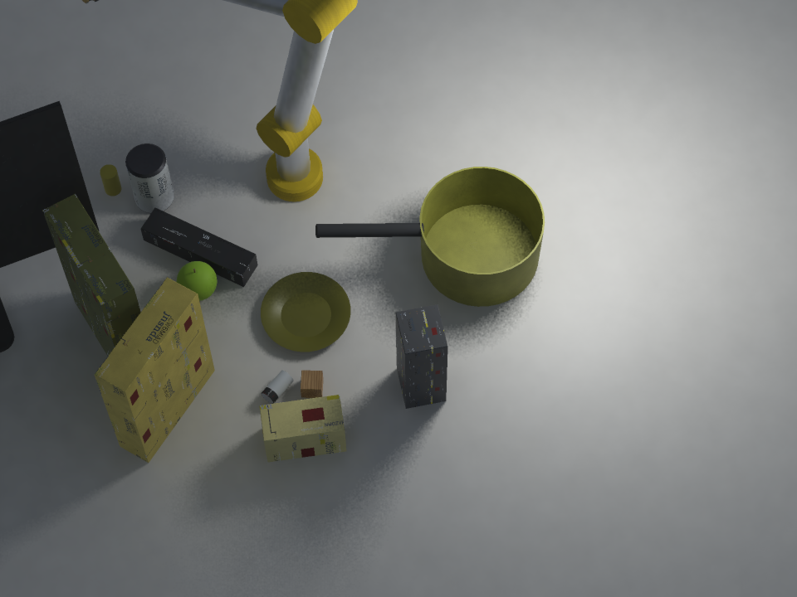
**Need depth of the cube at (311, 384) from the camera. (in meters) Return JSON.**
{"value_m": 2.94}

**Please verify whether the lens is less than 6.4 m from the box at (92, 273). Return JSON.**
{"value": true}

**From the cube at (311, 384), how far is the battery at (277, 386), in meters? Return JSON.**
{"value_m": 0.05}

**How far does the battery at (277, 386) lie from the point of view of this shot, in meters? Return JSON.**
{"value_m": 2.95}

